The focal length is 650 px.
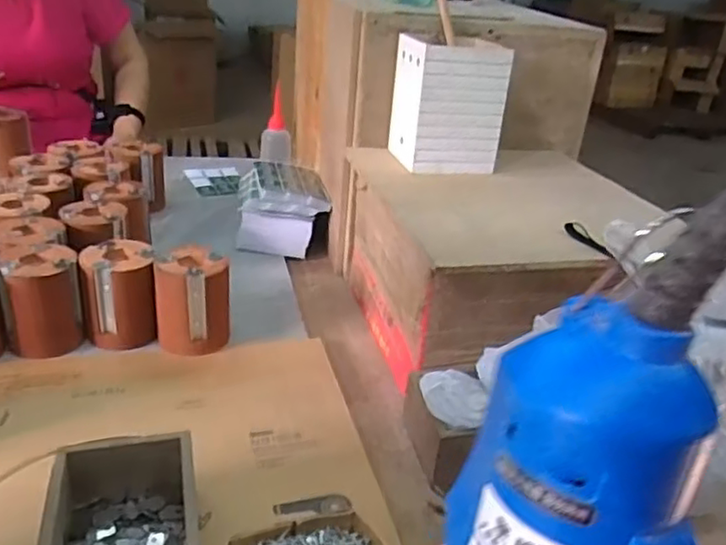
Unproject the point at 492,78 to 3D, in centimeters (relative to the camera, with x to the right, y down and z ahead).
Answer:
(14.8, -22.0, 73.8)

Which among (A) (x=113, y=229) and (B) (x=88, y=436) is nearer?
(B) (x=88, y=436)

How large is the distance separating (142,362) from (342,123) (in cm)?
39.6

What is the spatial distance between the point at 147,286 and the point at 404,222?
28.6 centimetres

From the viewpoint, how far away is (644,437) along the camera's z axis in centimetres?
11.4

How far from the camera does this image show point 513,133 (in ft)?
2.870

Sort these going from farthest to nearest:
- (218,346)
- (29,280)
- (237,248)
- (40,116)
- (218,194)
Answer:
(40,116) → (218,194) → (237,248) → (218,346) → (29,280)

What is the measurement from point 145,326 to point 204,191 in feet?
1.535

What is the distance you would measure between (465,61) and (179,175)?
26.19 inches

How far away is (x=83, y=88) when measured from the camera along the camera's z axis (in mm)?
1422

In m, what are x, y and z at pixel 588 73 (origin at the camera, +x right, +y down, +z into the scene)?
(0.301, -0.265, 0.863)

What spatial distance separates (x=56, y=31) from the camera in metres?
1.307

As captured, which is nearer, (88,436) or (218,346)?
(88,436)

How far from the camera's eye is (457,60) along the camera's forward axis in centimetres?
72.2

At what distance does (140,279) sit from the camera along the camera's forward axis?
2.325 ft

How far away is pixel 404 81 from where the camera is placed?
0.787 m

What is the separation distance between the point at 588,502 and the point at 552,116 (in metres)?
0.832

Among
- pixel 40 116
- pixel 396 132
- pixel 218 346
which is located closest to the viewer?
pixel 218 346

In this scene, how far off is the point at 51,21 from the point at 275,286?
0.825m

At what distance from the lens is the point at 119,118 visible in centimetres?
141.3

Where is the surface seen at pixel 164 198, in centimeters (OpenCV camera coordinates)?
(-32.6, -12.2, 108.9)

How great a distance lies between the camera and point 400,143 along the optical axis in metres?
0.804
